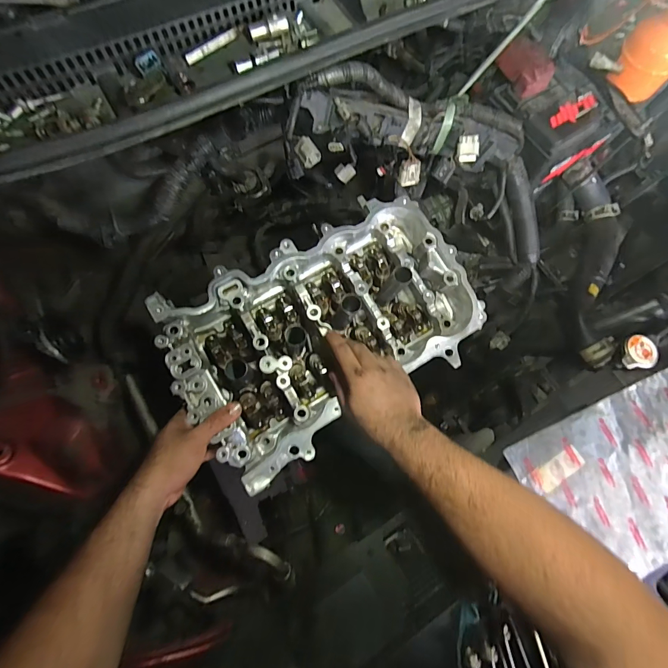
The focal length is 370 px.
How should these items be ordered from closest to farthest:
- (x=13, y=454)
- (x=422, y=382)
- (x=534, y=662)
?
(x=534, y=662)
(x=13, y=454)
(x=422, y=382)

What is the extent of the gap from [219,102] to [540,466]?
51.0 cm

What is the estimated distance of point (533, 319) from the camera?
77.7 centimetres

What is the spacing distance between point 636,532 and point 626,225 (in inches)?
23.15

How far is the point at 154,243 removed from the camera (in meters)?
0.684

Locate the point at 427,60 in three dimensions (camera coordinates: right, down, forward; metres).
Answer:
(0.149, -0.433, 0.577)

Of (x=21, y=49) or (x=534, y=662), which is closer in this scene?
(x=21, y=49)

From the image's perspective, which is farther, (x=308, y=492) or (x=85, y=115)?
(x=308, y=492)

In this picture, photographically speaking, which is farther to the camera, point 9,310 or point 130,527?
point 9,310

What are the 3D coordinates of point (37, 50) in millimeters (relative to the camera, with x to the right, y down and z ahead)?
(-253, -242, 316)

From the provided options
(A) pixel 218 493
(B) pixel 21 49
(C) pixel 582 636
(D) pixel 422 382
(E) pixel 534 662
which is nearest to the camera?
(C) pixel 582 636

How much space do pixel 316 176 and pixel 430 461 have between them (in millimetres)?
576

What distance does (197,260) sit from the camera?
3.584 feet

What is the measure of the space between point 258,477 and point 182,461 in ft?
0.302

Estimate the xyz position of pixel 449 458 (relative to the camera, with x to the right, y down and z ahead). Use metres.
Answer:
(0.113, 0.121, 0.359)

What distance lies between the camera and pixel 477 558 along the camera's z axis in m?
0.316

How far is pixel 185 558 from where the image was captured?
24.77 inches

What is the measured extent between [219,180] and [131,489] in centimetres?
51.9

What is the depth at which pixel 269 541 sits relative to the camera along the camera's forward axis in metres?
0.879

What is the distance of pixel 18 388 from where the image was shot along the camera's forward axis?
50.2 cm

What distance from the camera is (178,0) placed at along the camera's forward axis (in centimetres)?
33.3

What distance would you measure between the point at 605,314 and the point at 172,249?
99.5 cm

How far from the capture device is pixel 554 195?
66.1 centimetres
